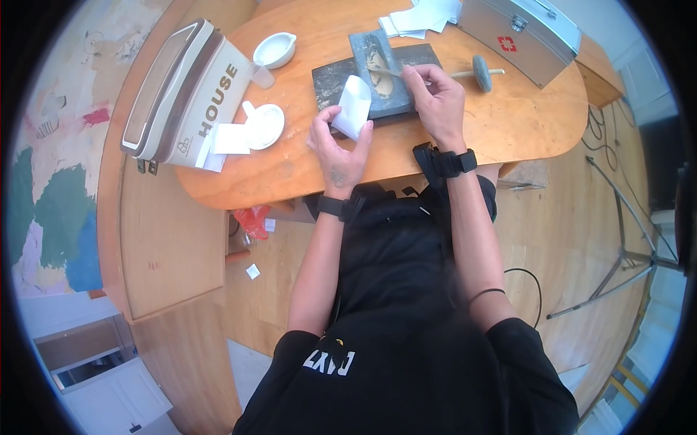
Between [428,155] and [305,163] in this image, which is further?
[305,163]

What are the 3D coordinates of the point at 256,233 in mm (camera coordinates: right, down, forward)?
(-404, 62, 891)

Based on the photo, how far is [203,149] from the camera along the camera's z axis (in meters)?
0.358

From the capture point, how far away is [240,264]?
116.1 cm

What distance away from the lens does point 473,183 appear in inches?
10.40

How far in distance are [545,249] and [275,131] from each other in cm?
131.0

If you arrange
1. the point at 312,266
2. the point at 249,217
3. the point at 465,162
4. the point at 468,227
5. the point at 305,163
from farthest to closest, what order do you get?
the point at 249,217
the point at 305,163
the point at 312,266
the point at 468,227
the point at 465,162

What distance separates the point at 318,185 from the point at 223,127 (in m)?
0.251

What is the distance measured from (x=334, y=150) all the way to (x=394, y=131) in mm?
122

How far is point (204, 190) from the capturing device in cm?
44.0

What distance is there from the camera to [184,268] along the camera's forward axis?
2.161ft

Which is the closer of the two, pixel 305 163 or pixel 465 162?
pixel 465 162

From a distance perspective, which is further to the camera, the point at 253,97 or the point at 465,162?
the point at 253,97

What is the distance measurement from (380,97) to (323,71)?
0.151m

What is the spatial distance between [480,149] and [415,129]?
0.119 meters

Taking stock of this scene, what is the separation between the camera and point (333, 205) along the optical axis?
1.063ft

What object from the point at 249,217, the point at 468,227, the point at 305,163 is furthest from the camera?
the point at 249,217

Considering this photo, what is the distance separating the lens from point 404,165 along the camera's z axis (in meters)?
0.353

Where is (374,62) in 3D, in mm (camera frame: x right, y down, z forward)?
(37, -252, 293)

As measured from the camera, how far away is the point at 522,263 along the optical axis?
0.880m

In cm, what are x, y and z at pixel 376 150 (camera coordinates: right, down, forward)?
(4.1, -11.4, 35.9)

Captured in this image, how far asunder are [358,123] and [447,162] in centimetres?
13.1

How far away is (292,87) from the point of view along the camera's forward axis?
1.288 feet
